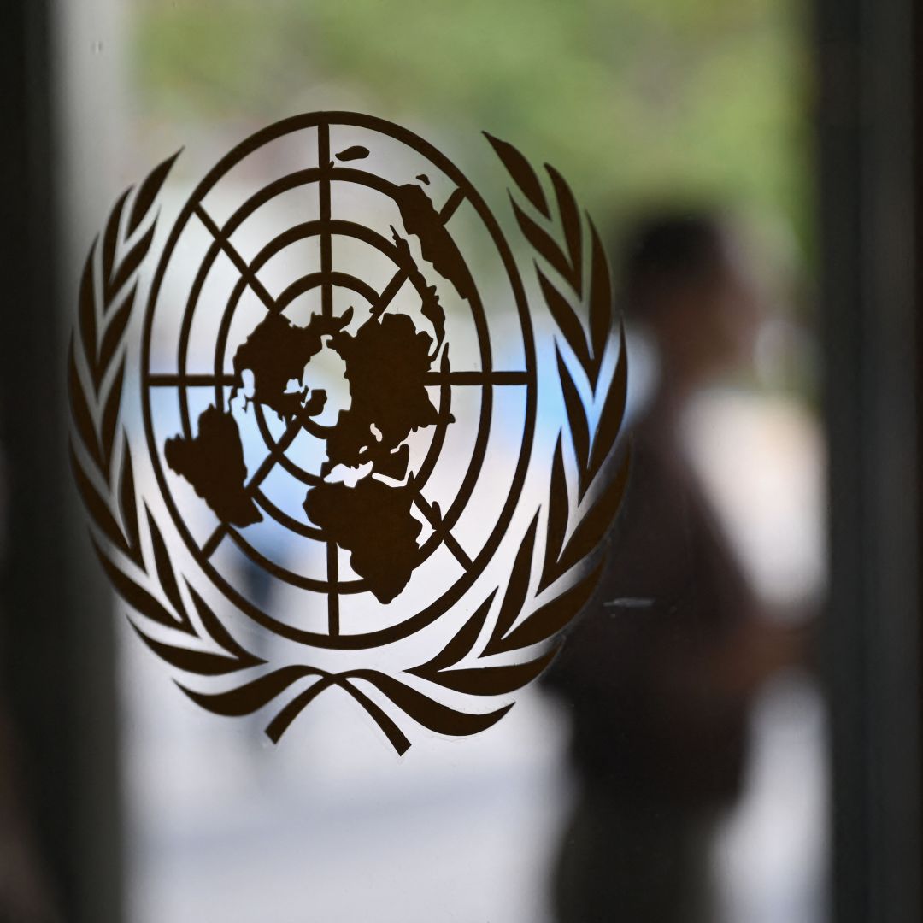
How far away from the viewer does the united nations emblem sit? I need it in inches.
From the viewpoint of this photo, the united nations emblem is 27.2 inches away.
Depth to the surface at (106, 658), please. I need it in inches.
From where the picture was taken, the surface at (106, 658) is about 28.7 inches away.
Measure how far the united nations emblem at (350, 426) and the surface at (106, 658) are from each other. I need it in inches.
Measured in 3D, the distance from the united nations emblem at (350, 426) to the surface at (106, 658) is 5.7 inches.
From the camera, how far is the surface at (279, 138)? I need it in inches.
From the viewpoint of this photo, the surface at (279, 138) is 27.5 inches away.
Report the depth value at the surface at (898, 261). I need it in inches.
From the lens, the surface at (898, 261) is about 27.2 inches away.
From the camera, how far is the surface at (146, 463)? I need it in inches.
The z-distance from the camera to the surface at (146, 463) is 28.2 inches.
